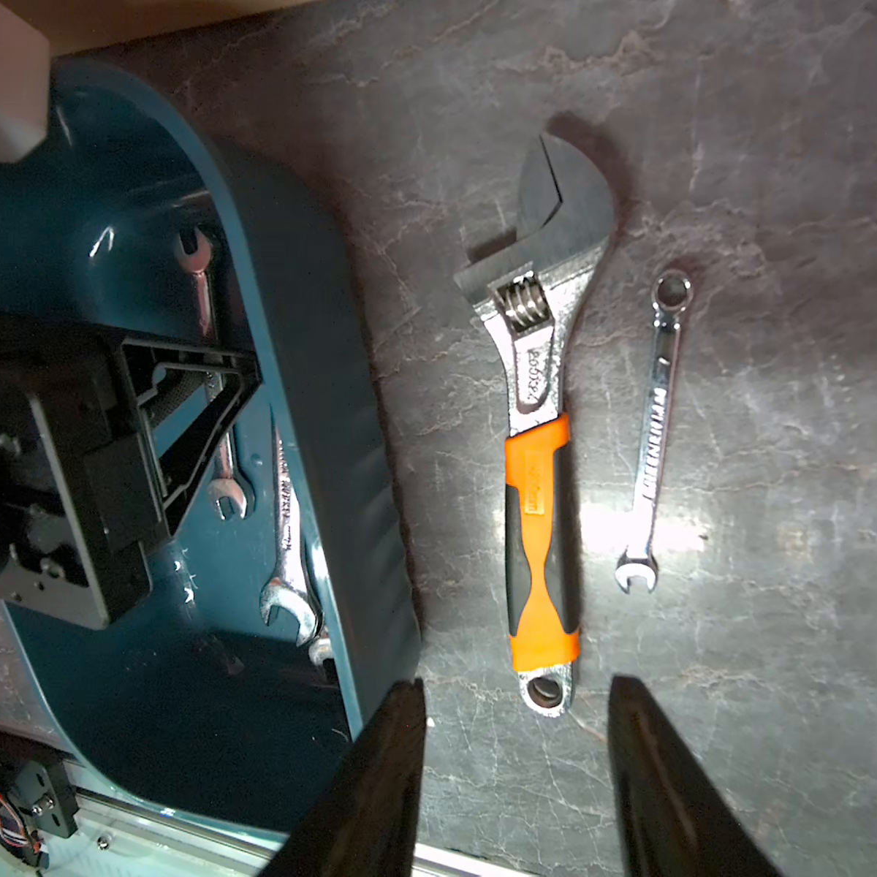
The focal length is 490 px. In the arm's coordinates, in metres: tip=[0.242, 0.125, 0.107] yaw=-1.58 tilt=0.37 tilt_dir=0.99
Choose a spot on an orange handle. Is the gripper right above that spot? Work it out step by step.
Orange handle: at (538, 487)
Where the gripper would land: (595, 505)
Offset right in the image: about -0.018 m
Offset up in the image: about 0.010 m
Image right, in the arm's axes = (cos(yaw), sin(yaw)) = (cos(-1.58), sin(-1.58)) = (-0.009, -1.000)
Image up, in the arm's axes = (-sin(yaw), cos(yaw)) = (1.000, -0.009)
Move = offset right * image right + offset up * image up = -0.018 * (-0.009, -1.000) + 0.010 * (1.000, -0.009) = (0.010, 0.018) m
Goal = tip + move = (0.242, 0.125) + (0.010, 0.018) = (0.252, 0.143) m
Length of the move = sqrt(0.010^2 + 0.018^2) = 0.021 m
Lined up (within 0.02 m)? 0.021 >= 0.02, so no
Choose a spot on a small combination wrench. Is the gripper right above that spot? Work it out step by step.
Small combination wrench: at (655, 433)
Where the gripper would land: (595, 505)
Offset right in the image: about 0.020 m
Offset up in the image: about 0.028 m
Image right, in the arm's axes = (cos(yaw), sin(yaw)) = (cos(-1.58), sin(-1.58)) = (-0.009, -1.000)
Image up, in the arm's axes = (-sin(yaw), cos(yaw)) = (1.000, -0.009)
Move = offset right * image right + offset up * image up = 0.020 * (-0.009, -1.000) + 0.028 * (1.000, -0.009) = (0.028, -0.020) m
Goal = tip + move = (0.242, 0.125) + (0.028, -0.020) = (0.270, 0.105) m
Length of the move = sqrt(0.028^2 + (-0.020)^2) = 0.034 m
Lined up (within 0.02 m)? 0.034 >= 0.02, so no
